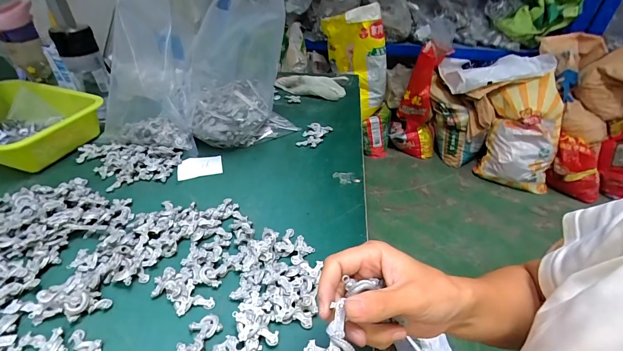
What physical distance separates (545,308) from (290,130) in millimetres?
494

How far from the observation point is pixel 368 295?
0.196m

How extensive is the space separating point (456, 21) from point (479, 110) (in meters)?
0.542

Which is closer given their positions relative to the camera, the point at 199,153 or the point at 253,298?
the point at 253,298

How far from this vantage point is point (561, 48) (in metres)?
1.622

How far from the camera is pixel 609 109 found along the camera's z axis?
1540 millimetres

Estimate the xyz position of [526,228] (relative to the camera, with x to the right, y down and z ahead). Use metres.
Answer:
(1.122, 0.275, 1.605)

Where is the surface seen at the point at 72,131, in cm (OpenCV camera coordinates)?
(-45.6, -8.4, 58.6)

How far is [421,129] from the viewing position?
6.018 ft

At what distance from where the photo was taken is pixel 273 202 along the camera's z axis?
0.472 metres

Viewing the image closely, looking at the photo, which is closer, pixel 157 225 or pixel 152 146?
pixel 157 225

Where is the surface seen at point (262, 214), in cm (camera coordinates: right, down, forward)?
(-7.2, 5.7, 45.2)

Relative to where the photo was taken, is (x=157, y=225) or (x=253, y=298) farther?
(x=157, y=225)

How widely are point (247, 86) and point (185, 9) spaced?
0.302 m

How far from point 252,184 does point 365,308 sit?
0.347m

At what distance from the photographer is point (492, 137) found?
1.739 meters

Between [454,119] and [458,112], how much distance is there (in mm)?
45

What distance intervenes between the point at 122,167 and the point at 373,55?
1.371 m

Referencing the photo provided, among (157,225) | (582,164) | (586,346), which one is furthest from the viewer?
(582,164)

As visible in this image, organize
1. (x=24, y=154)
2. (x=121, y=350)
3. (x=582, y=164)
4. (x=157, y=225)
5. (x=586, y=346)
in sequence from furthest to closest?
1. (x=582, y=164)
2. (x=24, y=154)
3. (x=157, y=225)
4. (x=121, y=350)
5. (x=586, y=346)

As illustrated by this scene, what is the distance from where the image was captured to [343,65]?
5.574 ft

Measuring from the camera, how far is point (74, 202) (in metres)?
0.450

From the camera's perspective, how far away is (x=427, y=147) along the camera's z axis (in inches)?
75.06
